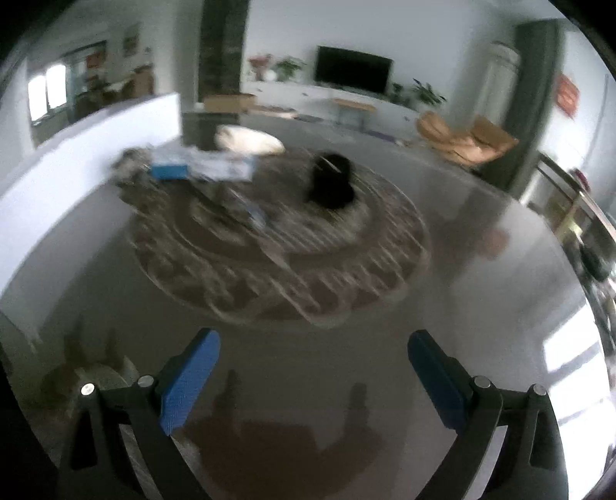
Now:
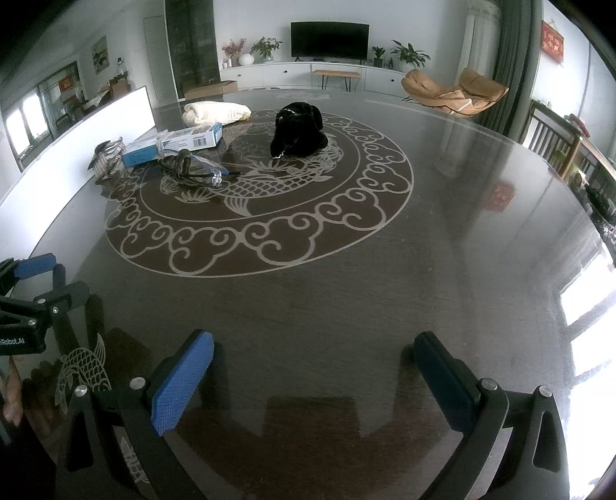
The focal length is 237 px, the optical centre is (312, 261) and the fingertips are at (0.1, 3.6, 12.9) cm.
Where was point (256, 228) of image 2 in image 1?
[292, 280]
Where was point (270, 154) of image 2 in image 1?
[301, 201]
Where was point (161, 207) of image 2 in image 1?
[194, 237]
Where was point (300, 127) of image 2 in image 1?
[337, 182]
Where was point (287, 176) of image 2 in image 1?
[317, 228]
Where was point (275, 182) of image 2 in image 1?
[307, 234]
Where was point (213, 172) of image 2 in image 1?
[249, 212]
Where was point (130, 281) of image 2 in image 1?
[162, 309]
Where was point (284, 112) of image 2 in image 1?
[323, 162]
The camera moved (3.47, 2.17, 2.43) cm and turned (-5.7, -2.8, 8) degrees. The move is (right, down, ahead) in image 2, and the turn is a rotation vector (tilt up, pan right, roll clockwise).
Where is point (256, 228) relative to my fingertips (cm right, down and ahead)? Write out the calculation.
In image 1: (292, 280)
Lens distortion: small
With the camera's turn undone = (292, 280) rotated by (5.7, 2.8, -8) degrees = (305, 258)
Shift in x = 305 - 256 = 49 px
Pixels from centre = 305 - 312 = -7 px
Depth = (focal length * move right - pixels from centre * move ahead) / shift = (237 * 3.47 - (-7) * 2.43) / 49 = (822.39 - (-17.01)) / 49 = 839.4 / 49 = 17.1 cm
Right of the camera ≈ -4.2 cm
Down from the camera ≈ -2.4 cm
Offset = (right, down, depth) - fingertips = (-4.2, -2.4, 17.1) - (0.1, 3.6, 12.9) = (-4.3, -6.0, 4.2) cm
Between the fingers? no
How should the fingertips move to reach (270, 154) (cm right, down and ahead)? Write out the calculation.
In image 1: (301, 201)
Lens distortion: too large to triangulate
Estimated depth ≈ 23.4 cm
Right of the camera ≈ -4.5 cm
Down from the camera ≈ -11.5 cm
Offset = (right, down, depth) - fingertips = (-4.5, -11.5, 23.4) - (0.1, 3.6, 12.9) = (-4.6, -15.1, 10.5) cm
Between the fingers? no
